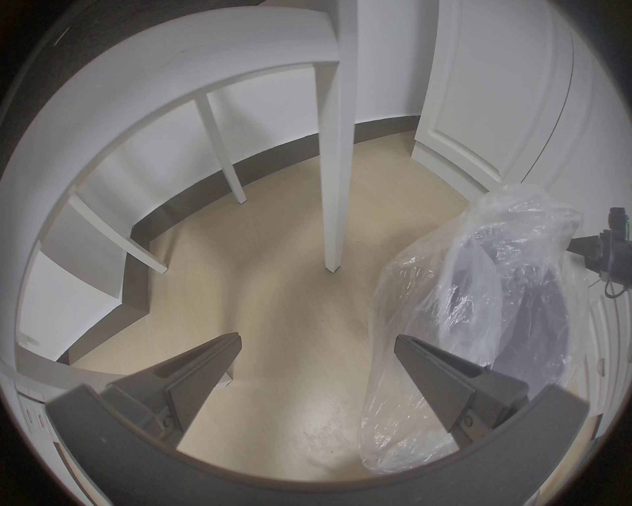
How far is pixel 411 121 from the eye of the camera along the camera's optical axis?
2.246 feet

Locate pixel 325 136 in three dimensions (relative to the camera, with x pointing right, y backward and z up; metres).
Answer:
(0.009, -0.139, 0.108)

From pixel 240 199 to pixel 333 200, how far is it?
0.403m

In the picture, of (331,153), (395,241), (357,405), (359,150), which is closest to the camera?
(331,153)

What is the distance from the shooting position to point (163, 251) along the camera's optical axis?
1.436 ft

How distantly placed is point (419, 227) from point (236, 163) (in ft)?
1.984

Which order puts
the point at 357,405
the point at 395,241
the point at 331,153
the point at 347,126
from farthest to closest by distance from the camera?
the point at 395,241 → the point at 357,405 → the point at 331,153 → the point at 347,126

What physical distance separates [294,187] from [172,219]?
43.7 centimetres

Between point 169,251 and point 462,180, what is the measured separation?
1001 mm

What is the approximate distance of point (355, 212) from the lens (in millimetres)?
455

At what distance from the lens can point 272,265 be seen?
395 mm

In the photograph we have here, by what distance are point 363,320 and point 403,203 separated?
1.178 ft

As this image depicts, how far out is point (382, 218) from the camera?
441 mm

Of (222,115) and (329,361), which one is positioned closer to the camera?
(329,361)

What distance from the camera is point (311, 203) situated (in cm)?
48.2

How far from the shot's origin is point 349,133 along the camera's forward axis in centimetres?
13.4

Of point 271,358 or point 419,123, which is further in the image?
point 419,123

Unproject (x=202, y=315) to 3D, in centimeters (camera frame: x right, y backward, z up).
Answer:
(-26.3, -34.0, -14.5)

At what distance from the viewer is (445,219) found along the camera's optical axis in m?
0.432

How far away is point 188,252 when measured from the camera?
43.1 cm

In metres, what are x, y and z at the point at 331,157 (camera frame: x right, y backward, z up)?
(0.016, -0.153, 0.093)

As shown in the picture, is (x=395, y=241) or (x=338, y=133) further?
(x=395, y=241)

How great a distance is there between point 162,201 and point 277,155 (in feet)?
1.387
